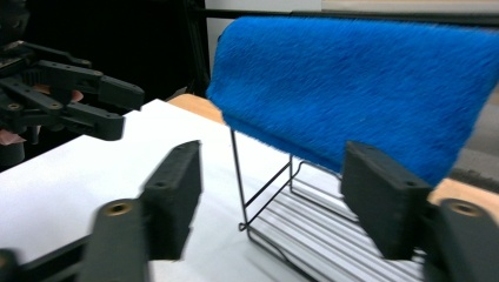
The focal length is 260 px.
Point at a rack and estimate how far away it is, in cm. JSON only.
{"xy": [306, 225], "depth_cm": 35.7}
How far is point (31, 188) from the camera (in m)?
0.471
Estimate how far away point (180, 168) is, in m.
0.079
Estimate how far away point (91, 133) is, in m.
0.208
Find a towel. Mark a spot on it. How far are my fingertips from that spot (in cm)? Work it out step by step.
Where the fingertips would meet: at (269, 155), depth ≈ 11.2 cm
Towel: at (354, 82), depth ≈ 13.8 cm
Forward = object depth − fingertip depth = 13.8 − 11.2 = 2.6 cm
Right of the fingertips ≈ 4.9 cm
Down from the fingertips ≈ -3.8 cm
Total distance = √(forward² + right² + down²) = √(2.6² + 4.9² + (-3.8)²) = 6.7 cm
